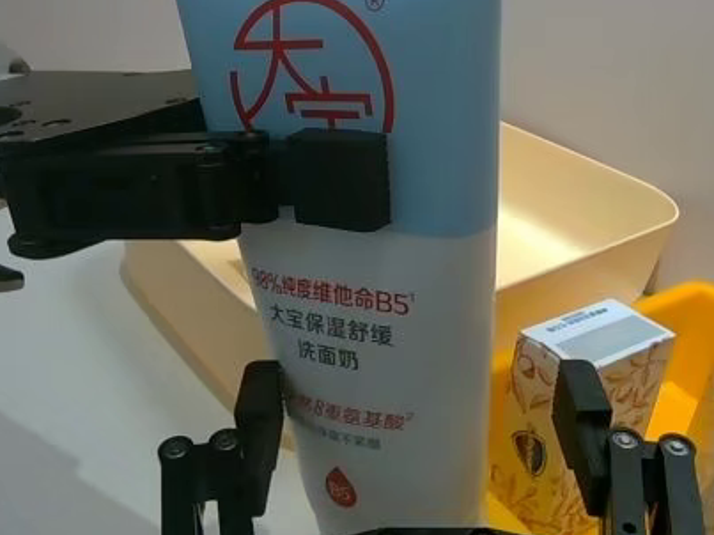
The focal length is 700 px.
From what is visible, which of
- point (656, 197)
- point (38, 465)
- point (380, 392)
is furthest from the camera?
point (656, 197)

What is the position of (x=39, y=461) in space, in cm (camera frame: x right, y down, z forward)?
(-15.0, 9.2, 33.5)

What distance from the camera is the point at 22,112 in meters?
0.16

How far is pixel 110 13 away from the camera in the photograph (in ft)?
2.25

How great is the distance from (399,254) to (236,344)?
0.22 metres

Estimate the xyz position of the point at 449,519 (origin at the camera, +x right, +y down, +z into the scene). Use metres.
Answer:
(0.023, 0.062, 0.171)

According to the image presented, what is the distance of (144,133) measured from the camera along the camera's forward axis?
14.6 cm

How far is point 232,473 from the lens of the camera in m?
0.15

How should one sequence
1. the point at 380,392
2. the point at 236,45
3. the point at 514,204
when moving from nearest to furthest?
the point at 236,45 → the point at 380,392 → the point at 514,204

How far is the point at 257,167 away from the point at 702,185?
428 mm

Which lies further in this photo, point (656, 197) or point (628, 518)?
point (656, 197)

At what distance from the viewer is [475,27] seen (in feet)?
0.37

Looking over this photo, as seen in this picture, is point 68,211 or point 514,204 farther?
point 514,204

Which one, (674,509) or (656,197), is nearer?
(674,509)

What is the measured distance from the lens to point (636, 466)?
141 mm

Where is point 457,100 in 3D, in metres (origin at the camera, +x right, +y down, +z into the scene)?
(0.017, -0.029, 0.118)

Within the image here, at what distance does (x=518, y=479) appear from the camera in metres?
0.30

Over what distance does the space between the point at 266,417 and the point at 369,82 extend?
7.7 cm

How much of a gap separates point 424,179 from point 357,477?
2.95 inches

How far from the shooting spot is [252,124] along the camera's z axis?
0.15 m

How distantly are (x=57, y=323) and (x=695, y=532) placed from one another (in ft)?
1.27

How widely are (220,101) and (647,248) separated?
1.255 ft

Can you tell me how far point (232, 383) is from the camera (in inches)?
14.49
